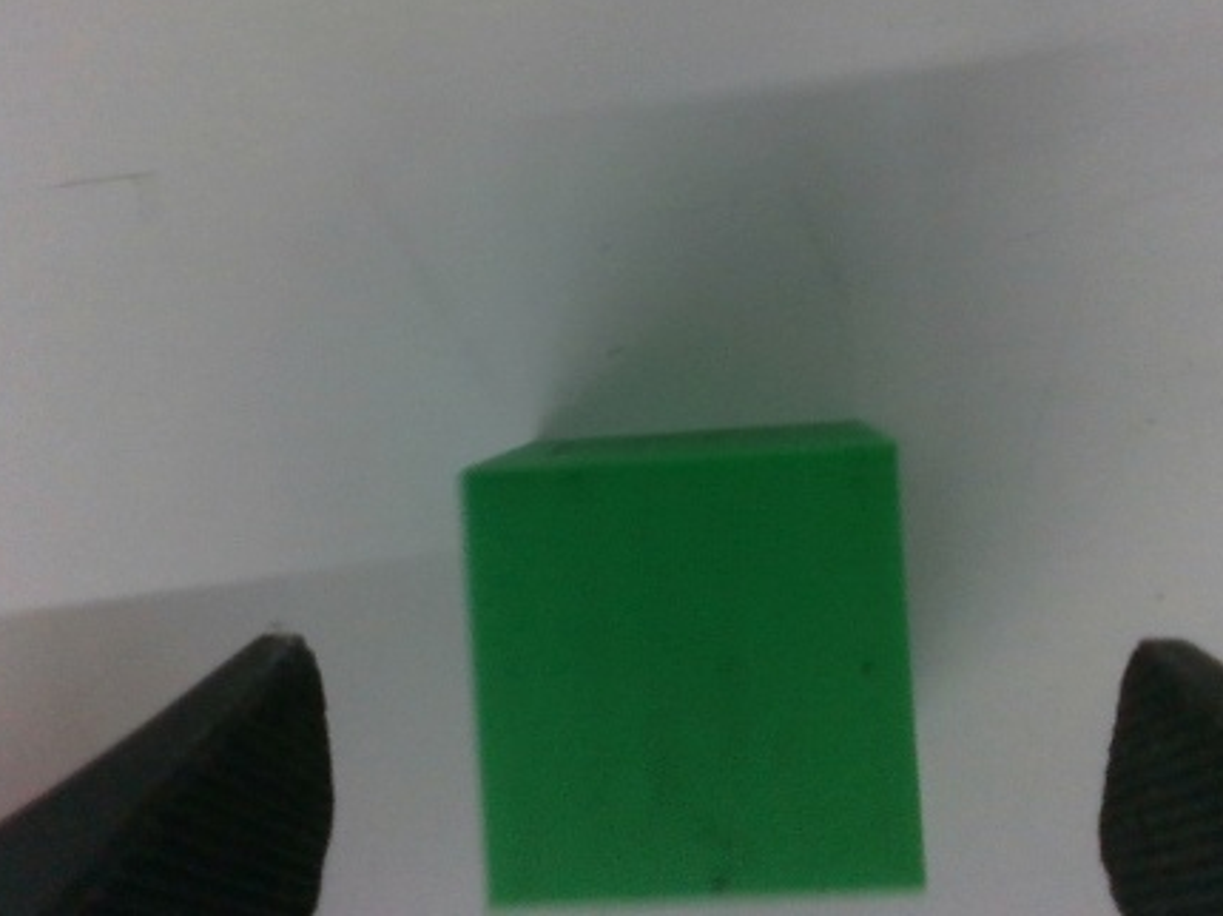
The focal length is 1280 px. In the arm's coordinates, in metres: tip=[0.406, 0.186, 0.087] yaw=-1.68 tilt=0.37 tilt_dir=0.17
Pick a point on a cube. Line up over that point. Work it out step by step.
Cube: pixel (689, 658)
Going straight down, the gripper lands at: (726, 686)
Offset right in the image ≈ -0.004 m
Offset up in the image ≈ 0.004 m
Image right, in the arm's axes = (cos(yaw), sin(yaw)) = (cos(-1.68), sin(-1.68)) = (-0.109, -0.994)
Image up, in the arm's axes = (-sin(yaw), cos(yaw)) = (0.994, -0.109)
Move = offset right × image right + offset up × image up = -0.004 × (-0.109, -0.994) + 0.004 × (0.994, -0.109) = (0.004, 0.004) m
Target = tip + move = (0.406, 0.186) + (0.004, 0.004) = (0.410, 0.190) m
Distance to move = √(0.004² + 0.004²) = 0.006 m
Lined up to begin with (within 0.02 m)? 0.006 < 0.02, so yes
